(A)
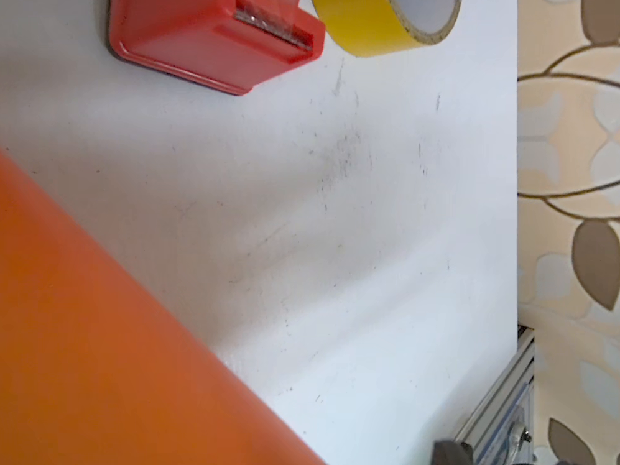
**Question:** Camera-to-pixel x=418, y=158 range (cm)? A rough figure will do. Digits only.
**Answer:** 32

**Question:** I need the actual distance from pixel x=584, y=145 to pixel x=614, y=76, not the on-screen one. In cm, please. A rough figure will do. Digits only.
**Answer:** 8

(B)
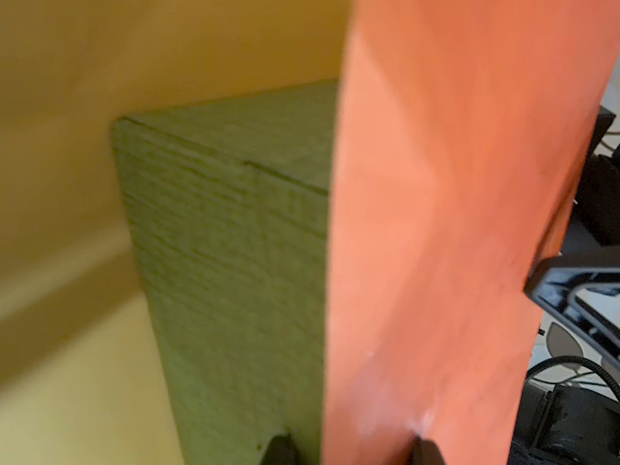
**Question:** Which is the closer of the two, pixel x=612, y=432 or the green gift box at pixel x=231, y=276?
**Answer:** green gift box at pixel x=231, y=276

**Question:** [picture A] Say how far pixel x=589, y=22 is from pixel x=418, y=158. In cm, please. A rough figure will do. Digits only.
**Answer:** 30

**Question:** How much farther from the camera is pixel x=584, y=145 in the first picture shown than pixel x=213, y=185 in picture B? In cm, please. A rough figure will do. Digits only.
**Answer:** 39

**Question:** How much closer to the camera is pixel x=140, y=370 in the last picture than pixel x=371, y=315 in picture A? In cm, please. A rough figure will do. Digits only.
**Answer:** 18

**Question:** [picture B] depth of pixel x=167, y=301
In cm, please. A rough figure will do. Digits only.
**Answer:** 11

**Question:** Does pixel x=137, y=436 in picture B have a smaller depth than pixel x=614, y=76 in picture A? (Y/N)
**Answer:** Y

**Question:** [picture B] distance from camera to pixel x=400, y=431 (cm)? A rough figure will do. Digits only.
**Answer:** 8

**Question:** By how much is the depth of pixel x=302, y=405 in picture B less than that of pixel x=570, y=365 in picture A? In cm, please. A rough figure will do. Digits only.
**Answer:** 47

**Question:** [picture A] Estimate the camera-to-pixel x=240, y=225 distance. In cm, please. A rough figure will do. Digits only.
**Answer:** 22

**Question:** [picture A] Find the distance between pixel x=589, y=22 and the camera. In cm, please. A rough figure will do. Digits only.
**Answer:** 43

